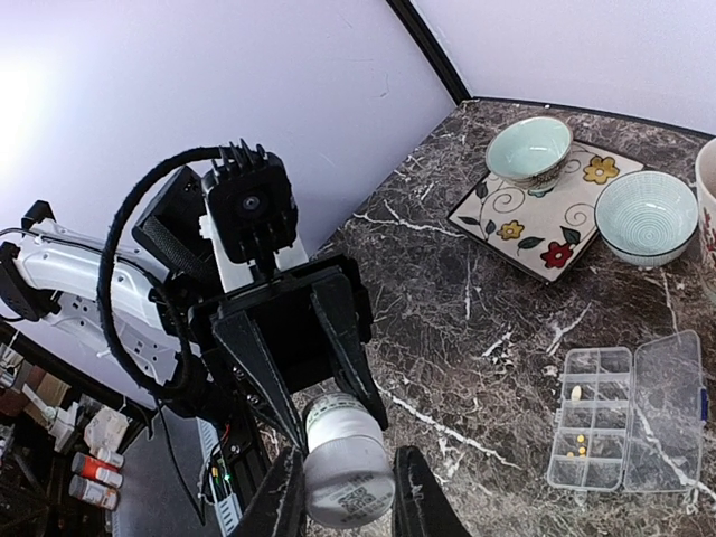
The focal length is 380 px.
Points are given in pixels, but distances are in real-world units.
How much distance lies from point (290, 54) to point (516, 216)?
0.48m

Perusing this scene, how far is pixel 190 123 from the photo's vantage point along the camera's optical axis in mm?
594

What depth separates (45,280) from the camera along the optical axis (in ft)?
1.01

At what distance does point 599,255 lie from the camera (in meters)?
0.36

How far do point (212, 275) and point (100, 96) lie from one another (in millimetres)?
490

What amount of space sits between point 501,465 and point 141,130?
27.41 inches

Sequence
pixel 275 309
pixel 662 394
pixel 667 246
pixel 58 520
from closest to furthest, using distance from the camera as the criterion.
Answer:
pixel 275 309 → pixel 662 394 → pixel 667 246 → pixel 58 520

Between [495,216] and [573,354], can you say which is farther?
[495,216]

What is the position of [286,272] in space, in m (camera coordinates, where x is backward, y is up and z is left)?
(-0.217, -0.002, 0.034)

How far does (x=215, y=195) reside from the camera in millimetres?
149

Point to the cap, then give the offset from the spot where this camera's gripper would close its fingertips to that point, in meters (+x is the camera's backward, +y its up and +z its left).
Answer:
[349,487], offset (0.010, -0.001, 0.000)

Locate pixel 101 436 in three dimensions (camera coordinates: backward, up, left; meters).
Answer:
(-0.761, -0.418, 0.615)

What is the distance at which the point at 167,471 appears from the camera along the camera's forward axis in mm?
604

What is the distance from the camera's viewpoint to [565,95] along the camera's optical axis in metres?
0.53

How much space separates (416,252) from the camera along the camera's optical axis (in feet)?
1.82

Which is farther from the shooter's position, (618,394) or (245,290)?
(618,394)

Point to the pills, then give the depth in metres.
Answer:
[576,394], 0.293 metres

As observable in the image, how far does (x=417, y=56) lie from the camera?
0.72 metres

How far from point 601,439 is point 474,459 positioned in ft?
0.40
